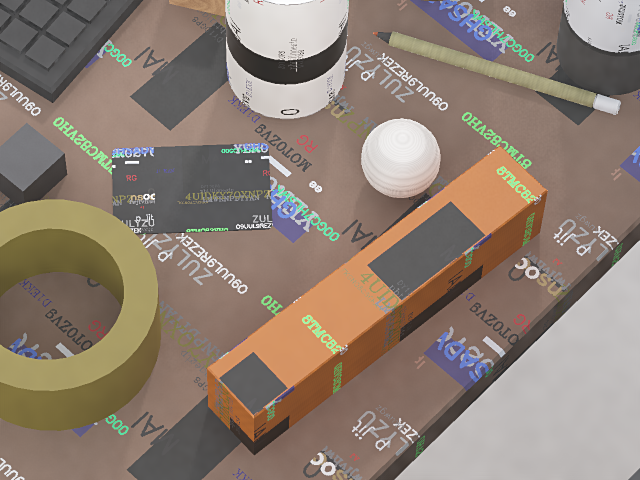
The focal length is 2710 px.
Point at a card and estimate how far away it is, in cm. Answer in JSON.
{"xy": [192, 188], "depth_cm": 147.7}
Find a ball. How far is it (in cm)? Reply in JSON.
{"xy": [400, 158], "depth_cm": 144.3}
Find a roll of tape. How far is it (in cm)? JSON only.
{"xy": [110, 360], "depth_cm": 137.4}
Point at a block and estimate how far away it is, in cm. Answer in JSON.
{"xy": [30, 166], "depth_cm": 145.6}
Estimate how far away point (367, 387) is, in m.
1.423
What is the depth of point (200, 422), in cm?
141.1
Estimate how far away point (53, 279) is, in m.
1.450
